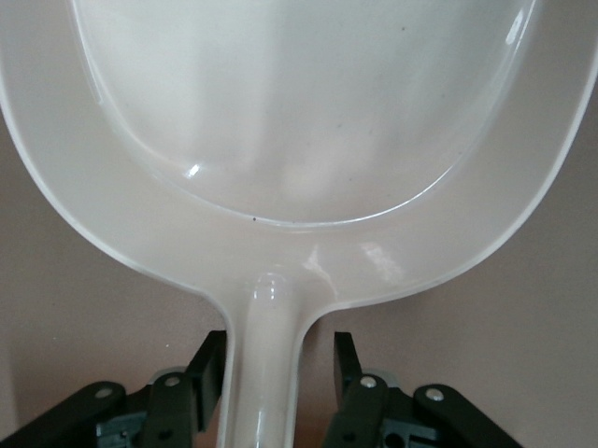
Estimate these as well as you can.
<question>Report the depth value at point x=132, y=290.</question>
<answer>about 8.3 inches</answer>
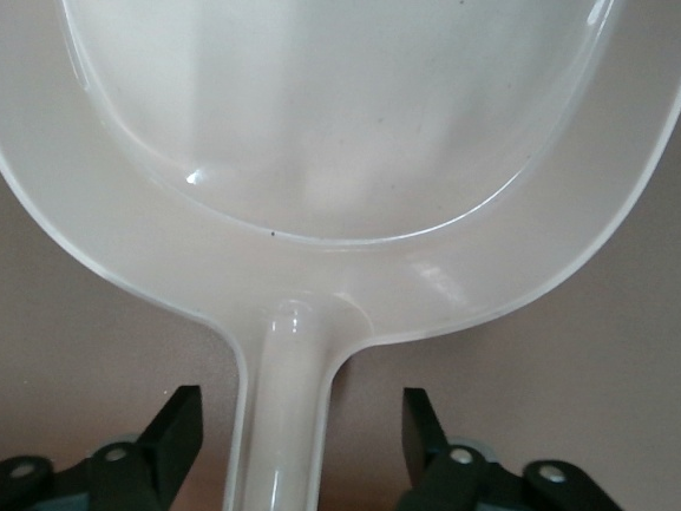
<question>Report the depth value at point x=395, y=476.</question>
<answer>about 9.5 inches</answer>
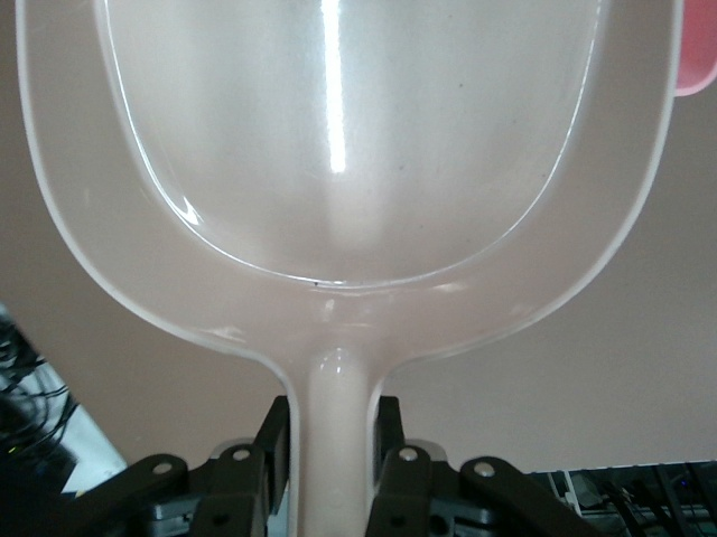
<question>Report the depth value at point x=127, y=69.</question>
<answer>about 6.3 inches</answer>
